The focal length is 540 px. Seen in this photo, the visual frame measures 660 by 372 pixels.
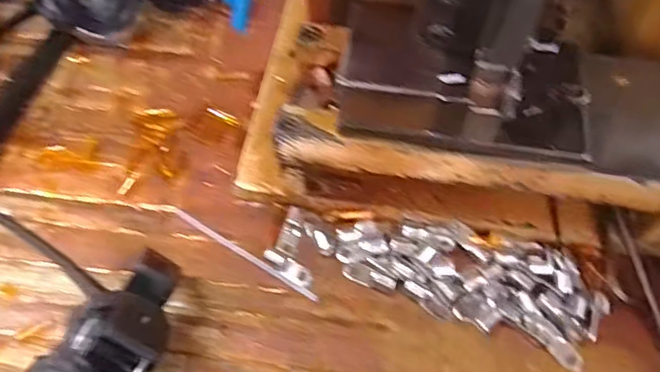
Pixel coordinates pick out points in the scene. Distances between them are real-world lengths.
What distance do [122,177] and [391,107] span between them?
0.207m

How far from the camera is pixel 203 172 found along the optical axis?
38.1cm

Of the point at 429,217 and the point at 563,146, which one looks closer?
the point at 563,146

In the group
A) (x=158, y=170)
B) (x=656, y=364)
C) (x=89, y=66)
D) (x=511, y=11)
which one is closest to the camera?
(x=511, y=11)

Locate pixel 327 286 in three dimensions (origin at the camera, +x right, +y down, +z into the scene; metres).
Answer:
(-0.002, 0.062, 0.337)

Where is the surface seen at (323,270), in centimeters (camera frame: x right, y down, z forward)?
(-0.4, 5.3, 34.2)

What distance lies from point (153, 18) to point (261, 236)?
9.11 inches

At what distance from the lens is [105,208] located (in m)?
0.368

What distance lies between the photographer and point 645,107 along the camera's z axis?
30.0 cm

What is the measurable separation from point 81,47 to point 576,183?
373 mm

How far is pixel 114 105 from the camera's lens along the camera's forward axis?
0.409 m

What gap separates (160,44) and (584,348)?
1.237 feet

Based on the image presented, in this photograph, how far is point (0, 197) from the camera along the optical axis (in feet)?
1.211

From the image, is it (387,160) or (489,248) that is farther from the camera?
(489,248)

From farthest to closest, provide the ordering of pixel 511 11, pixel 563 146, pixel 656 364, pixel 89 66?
pixel 89 66, pixel 656 364, pixel 563 146, pixel 511 11

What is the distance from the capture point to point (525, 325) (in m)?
0.319

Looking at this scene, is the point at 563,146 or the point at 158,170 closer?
the point at 563,146

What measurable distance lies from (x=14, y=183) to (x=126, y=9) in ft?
0.482

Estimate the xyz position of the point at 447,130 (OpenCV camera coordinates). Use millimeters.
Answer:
(60, -28, 275)

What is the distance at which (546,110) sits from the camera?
0.956ft

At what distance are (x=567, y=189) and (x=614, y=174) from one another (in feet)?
0.077

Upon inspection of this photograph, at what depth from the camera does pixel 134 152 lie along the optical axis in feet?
1.262

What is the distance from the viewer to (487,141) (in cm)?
27.7
